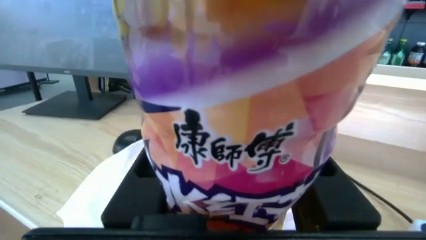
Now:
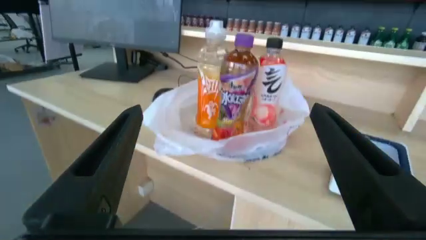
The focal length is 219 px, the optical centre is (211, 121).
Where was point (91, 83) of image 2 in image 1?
[37, 122]
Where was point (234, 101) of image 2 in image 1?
hidden
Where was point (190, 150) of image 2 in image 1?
out of view
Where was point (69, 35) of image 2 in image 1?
[12, 61]
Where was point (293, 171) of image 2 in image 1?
out of view
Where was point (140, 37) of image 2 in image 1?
[102, 61]
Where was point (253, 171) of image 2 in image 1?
out of view
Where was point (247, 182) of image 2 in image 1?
out of view
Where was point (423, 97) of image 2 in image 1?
out of view
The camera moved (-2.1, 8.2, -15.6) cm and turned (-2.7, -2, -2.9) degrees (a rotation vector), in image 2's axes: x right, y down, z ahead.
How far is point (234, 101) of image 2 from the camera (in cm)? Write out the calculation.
In image 1: hidden, so can't triangulate
Estimated depth ≈ 36.3 cm
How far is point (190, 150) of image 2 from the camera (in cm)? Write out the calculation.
In image 1: out of view, so can't triangulate
Estimated depth ≈ 36.5 cm
